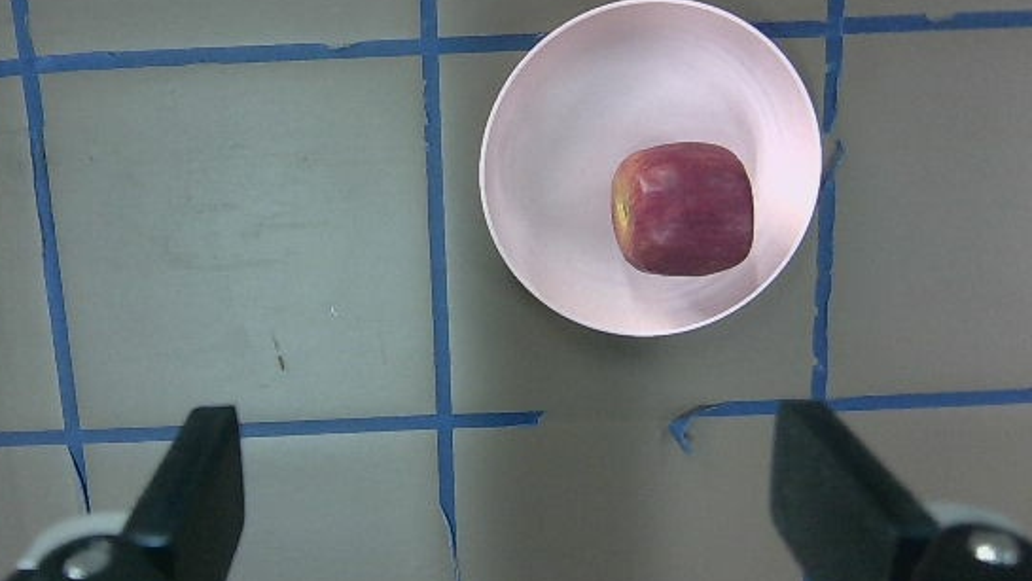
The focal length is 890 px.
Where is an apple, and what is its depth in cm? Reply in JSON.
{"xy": [680, 195], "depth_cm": 46.1}
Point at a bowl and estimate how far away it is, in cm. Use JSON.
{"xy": [656, 70], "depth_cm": 51.9}
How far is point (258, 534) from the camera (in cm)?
57.7
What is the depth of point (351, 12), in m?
0.516
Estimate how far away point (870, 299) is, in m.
0.549
